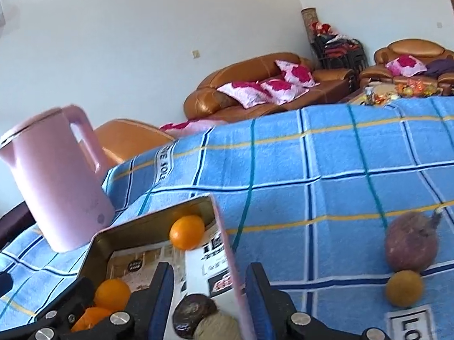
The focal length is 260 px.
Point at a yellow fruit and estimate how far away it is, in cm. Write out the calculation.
Position in the image: (187, 233)
Edges: (169, 232), (204, 232)
Span in the image = 204 - 169 = 35 px
Physical span ≈ 3.6 cm
Distance = focal length * physical span / span in the image = 260 * 3.6 / 35 = 26.7 cm
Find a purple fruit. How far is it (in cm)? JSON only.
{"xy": [412, 238], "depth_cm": 13.7}
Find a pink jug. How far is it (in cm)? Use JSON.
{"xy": [66, 199], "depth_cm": 34.9}
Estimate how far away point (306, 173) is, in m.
0.31
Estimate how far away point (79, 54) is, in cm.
180.3
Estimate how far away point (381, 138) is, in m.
0.28
